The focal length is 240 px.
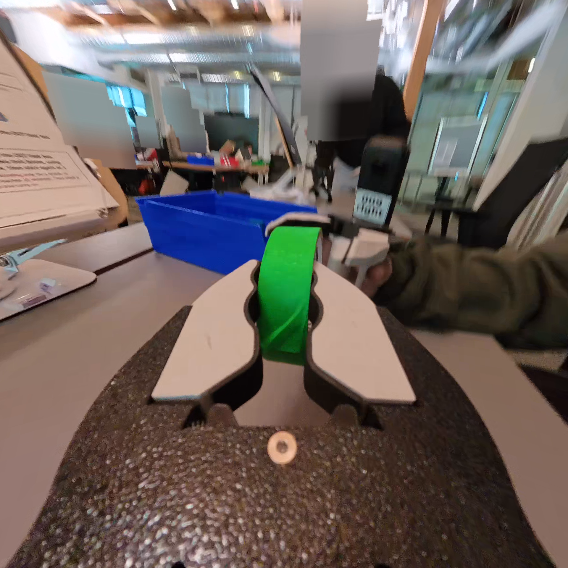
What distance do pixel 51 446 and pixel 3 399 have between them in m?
0.072

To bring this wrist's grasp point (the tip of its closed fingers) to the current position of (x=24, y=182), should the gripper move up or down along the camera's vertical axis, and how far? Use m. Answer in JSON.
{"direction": "up", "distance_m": 0.100}

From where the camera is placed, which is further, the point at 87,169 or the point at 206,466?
the point at 87,169

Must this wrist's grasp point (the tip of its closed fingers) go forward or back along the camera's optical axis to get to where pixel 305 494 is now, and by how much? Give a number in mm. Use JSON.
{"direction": "back", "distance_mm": 100}

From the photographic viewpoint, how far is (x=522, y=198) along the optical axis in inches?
38.97

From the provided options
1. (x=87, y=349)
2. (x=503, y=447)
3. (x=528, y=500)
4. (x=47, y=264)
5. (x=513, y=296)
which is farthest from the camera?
(x=47, y=264)

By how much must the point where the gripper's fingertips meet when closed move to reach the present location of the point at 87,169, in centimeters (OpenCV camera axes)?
(-27.4, -14.9, 19.0)

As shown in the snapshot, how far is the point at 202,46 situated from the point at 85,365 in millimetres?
6918

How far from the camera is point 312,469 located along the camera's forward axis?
4.6 centimetres

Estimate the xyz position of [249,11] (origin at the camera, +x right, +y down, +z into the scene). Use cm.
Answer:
(-62.2, -495.3, 433.9)

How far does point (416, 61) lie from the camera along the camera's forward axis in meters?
2.999

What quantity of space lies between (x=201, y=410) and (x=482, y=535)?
0.059m

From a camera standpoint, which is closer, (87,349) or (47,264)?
(87,349)

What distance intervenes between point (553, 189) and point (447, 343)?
4053 mm

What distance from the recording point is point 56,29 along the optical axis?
471.0 cm

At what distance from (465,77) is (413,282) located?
21.114 ft

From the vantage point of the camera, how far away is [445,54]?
3677 mm

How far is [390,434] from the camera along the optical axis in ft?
0.179

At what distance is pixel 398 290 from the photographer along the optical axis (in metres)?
0.308

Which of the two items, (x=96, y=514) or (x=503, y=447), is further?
(x=503, y=447)

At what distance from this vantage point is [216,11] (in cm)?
426.8

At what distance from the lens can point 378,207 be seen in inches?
10.66

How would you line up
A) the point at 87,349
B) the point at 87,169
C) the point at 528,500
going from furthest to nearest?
the point at 87,169
the point at 87,349
the point at 528,500

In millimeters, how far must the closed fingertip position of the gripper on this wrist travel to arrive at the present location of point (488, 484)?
116

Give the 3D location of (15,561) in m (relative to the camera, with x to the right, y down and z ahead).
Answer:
(-0.044, 0.046, 0.039)

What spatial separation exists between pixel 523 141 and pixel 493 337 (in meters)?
4.138

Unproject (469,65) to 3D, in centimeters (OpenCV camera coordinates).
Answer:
(303.0, -356.6, 389.0)
